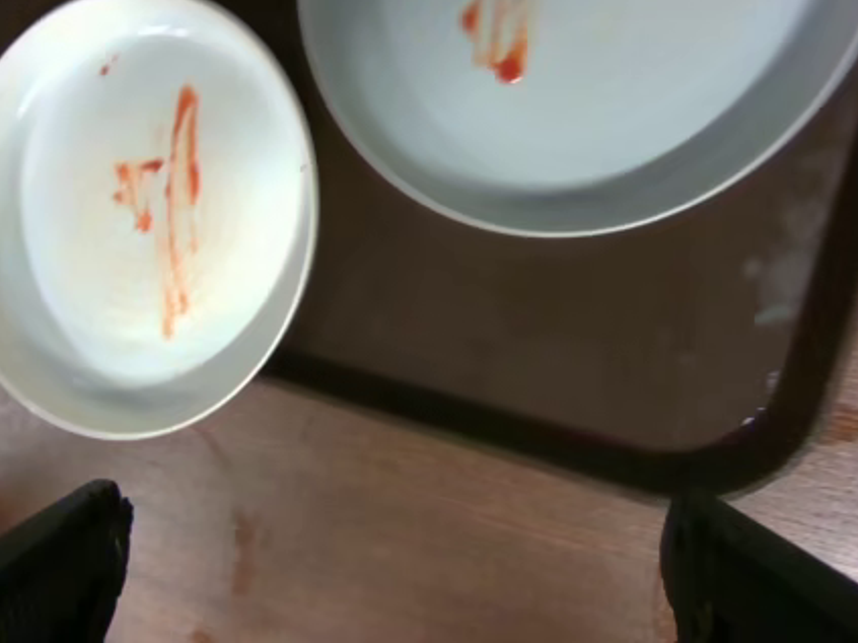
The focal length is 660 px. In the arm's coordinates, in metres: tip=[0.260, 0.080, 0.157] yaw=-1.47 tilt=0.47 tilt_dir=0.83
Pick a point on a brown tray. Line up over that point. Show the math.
Brown tray: pixel (562, 370)
Where the gripper would land: (533, 330)
Error right in the image ~ 0.012 m
Error up in the image ~ -0.014 m
Image right, in the arm's axes = (cos(yaw), sin(yaw)) = (cos(-1.47), sin(-1.47)) = (0.101, -0.995)
Image up, in the arm's axes = (-sin(yaw), cos(yaw)) = (0.995, 0.101)
Move = error right * image right + error up * image up = 0.012 * (0.101, -0.995) + (-0.014) * (0.995, 0.101) = (-0.013, -0.013) m
Target = tip + move = (0.260, 0.080) + (-0.013, -0.013) = (0.247, 0.067) m
Length of the move = sqrt((-0.013)**2 + (-0.013)**2) = 0.018 m
Lined up already (within 0.02 m)? 0.018 < 0.02, so yes
